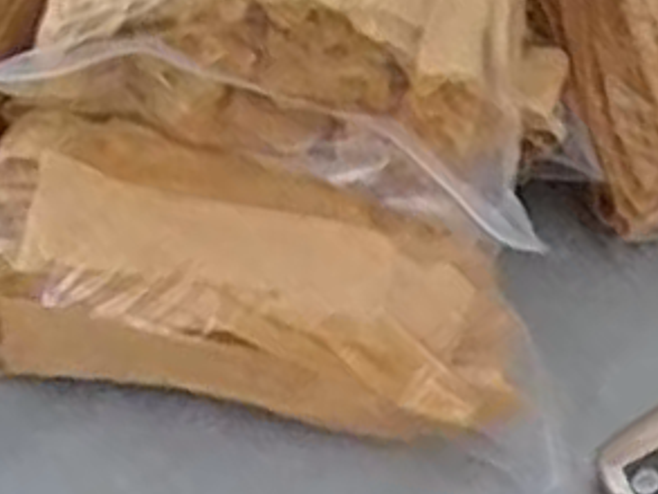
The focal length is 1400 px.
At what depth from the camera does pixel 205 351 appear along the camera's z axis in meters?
1.030

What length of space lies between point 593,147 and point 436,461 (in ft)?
1.089

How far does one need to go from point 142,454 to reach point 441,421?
223 millimetres

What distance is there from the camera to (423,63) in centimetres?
96.0

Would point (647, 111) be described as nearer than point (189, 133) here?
No

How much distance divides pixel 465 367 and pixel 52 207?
1.090 feet

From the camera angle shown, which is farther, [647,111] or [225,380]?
[647,111]

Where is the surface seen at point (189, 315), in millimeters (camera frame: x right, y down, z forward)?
(-102, 50, 1026)

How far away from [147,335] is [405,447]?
20.6 centimetres

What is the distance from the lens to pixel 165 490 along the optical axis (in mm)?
1032

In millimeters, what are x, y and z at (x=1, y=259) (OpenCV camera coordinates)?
(-247, 9, 1046)

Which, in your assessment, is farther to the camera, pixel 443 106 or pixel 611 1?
pixel 611 1

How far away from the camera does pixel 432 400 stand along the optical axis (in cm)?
102.2

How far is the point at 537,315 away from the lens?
4.117 ft

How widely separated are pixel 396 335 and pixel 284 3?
253 millimetres

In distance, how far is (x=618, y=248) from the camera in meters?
1.257

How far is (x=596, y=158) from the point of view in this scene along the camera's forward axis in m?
1.209

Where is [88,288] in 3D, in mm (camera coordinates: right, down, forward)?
(-178, 31, 1032)

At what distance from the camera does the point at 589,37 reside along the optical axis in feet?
3.917

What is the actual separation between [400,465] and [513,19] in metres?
0.335

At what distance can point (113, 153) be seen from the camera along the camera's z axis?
1.077 metres
